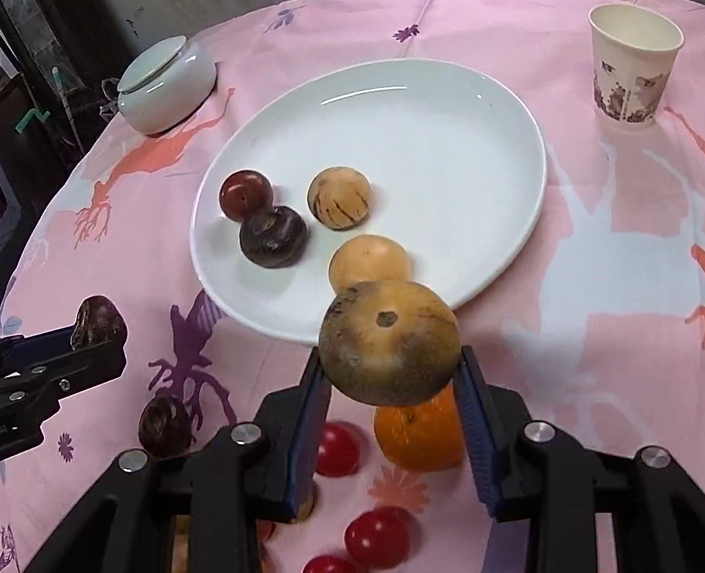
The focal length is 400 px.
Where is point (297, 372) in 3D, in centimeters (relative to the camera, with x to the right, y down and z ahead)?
(-3.4, 5.2, 23.6)

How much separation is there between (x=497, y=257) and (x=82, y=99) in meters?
1.69

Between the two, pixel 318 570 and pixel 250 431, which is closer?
pixel 250 431

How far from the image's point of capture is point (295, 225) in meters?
0.26

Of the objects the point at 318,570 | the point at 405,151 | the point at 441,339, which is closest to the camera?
the point at 441,339

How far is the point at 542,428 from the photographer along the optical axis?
0.08m

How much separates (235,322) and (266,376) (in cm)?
4.9

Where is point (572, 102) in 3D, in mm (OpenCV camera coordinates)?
(175, -148, 261)

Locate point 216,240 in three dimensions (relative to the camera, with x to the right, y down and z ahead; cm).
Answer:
(-10.2, -3.2, 28.3)

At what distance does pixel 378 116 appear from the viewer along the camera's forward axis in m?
0.31

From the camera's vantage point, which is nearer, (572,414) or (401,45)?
(572,414)

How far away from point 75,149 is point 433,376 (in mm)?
1833

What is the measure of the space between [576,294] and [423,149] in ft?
0.51

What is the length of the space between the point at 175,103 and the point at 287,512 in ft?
1.56

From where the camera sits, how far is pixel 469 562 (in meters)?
0.16

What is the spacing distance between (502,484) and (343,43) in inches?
17.63

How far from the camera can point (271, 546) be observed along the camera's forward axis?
0.631 feet

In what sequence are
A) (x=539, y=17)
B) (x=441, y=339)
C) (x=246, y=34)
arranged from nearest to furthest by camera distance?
(x=441, y=339), (x=539, y=17), (x=246, y=34)

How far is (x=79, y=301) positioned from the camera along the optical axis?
342 mm

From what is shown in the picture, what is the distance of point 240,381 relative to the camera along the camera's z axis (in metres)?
0.24

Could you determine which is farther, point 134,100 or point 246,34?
point 246,34

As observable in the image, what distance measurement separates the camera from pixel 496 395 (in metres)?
0.09

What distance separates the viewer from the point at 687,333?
16.2cm
